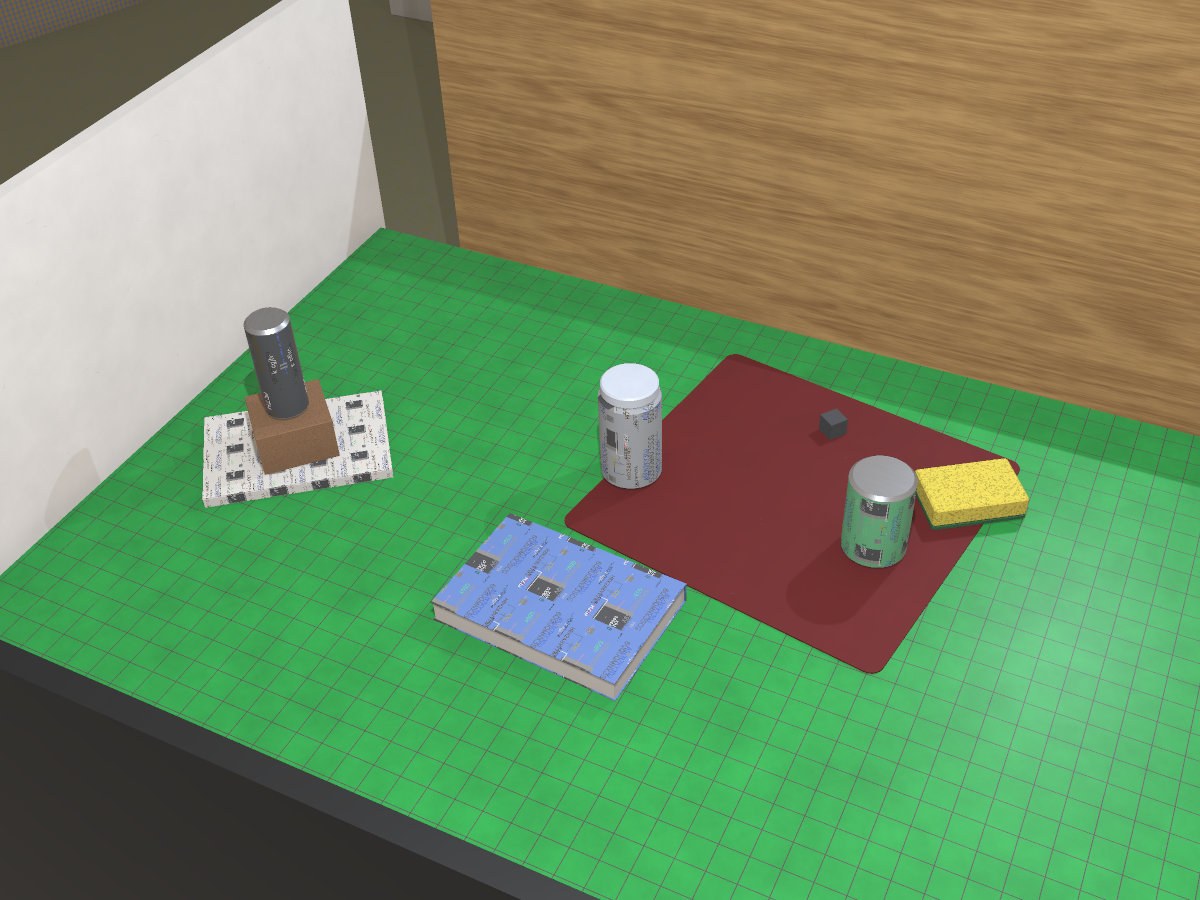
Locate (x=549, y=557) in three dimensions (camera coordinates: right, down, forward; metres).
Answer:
(-0.056, 0.120, 1.505)

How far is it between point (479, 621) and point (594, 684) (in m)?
0.144

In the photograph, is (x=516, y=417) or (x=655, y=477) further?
(x=516, y=417)

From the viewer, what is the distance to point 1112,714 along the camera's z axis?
1.356 metres

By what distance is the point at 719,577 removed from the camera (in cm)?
151.0

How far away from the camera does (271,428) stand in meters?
1.620

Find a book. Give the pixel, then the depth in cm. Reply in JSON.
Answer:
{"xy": [561, 604], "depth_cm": 145.3}

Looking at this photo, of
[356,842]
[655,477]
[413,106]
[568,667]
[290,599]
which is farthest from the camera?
[413,106]

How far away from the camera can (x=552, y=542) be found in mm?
1522

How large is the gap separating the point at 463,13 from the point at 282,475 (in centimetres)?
82.9

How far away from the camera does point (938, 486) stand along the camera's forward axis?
5.124 ft

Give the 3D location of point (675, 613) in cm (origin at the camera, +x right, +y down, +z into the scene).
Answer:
(8.3, 17.9, 147.4)

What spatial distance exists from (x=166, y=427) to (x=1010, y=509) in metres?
1.053

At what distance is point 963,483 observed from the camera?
1.564 m

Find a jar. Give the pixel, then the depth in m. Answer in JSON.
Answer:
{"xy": [630, 425], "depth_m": 1.547}

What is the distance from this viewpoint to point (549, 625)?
1431 millimetres

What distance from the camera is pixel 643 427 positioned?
1.553m

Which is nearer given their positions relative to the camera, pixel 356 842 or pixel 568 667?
pixel 356 842

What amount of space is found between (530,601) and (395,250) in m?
0.773
